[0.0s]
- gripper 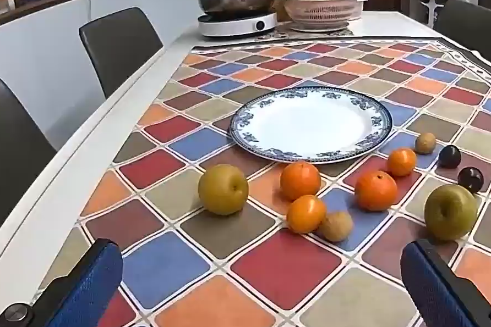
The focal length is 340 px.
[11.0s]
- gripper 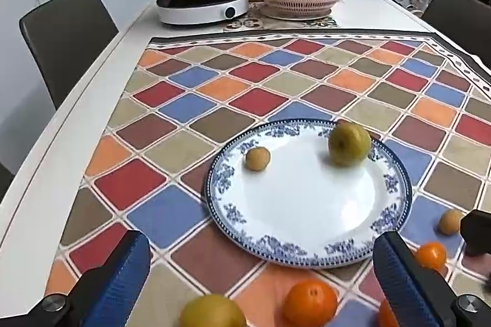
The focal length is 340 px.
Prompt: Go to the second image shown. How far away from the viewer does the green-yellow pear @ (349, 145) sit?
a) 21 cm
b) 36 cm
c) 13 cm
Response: b)

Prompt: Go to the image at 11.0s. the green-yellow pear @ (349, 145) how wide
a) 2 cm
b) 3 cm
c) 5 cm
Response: c)

